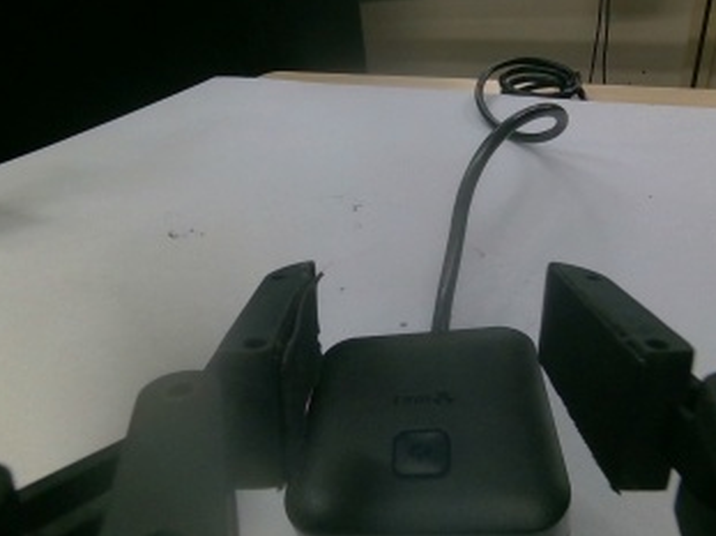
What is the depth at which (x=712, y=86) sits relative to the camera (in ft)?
4.122

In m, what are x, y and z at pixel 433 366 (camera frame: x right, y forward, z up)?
(0.020, 0.133, -0.026)

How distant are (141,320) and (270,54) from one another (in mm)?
1045

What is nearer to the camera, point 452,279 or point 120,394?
point 452,279

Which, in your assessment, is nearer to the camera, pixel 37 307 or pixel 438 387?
pixel 438 387

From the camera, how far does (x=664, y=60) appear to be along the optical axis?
1287mm

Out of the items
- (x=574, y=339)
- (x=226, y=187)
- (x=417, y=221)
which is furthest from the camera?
(x=226, y=187)

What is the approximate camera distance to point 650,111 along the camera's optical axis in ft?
1.204

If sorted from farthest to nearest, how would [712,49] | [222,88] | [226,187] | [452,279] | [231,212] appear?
[712,49]
[222,88]
[226,187]
[231,212]
[452,279]

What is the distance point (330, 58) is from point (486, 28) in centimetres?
52.8

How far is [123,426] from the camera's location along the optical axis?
0.714 feet

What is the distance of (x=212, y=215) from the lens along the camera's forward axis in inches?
14.44

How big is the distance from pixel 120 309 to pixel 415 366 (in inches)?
8.54

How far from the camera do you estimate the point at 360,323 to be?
0.788 ft

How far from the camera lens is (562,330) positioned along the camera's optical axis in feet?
0.306

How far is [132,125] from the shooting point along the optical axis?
60.1cm

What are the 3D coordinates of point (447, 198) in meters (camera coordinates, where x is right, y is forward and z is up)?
(0.058, 0.319, 0.044)

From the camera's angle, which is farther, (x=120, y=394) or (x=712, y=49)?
(x=712, y=49)

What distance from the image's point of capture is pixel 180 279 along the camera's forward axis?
30.4 cm

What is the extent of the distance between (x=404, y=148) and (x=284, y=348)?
33.8 centimetres

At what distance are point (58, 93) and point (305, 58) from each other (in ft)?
1.990

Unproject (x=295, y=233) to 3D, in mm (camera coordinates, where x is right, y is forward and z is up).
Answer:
(-39, 323, 22)

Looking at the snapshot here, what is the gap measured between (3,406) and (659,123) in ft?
1.421
